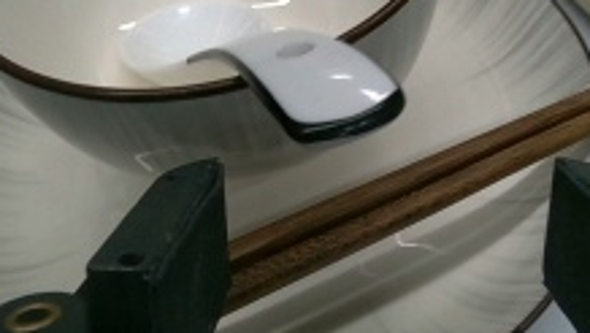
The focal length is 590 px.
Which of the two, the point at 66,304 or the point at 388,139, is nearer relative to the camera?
the point at 66,304

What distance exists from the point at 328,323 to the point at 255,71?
3.16 inches

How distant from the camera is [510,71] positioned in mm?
176

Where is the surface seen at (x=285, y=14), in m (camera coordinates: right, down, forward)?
(-0.003, -0.048, 0.188)

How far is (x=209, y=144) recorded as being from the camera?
11.7 centimetres

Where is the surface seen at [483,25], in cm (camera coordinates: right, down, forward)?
(6.0, -4.5, 18.5)

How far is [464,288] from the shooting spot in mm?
142

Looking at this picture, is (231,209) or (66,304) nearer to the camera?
(66,304)

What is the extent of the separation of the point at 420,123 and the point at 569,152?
4.6 centimetres

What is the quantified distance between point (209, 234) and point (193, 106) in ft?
0.10

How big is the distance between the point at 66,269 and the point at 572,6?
0.19 m

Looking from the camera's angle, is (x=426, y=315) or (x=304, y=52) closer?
(x=304, y=52)

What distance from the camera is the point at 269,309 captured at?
15.0 centimetres

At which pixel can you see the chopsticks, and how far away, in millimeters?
[512, 131], 130 millimeters

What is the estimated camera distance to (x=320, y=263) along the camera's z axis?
10.0 cm

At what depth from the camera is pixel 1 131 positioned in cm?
17.6

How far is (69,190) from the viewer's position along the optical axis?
176 millimetres

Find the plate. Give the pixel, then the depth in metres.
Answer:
[28,198], 0.171 metres

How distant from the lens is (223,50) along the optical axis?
104 mm
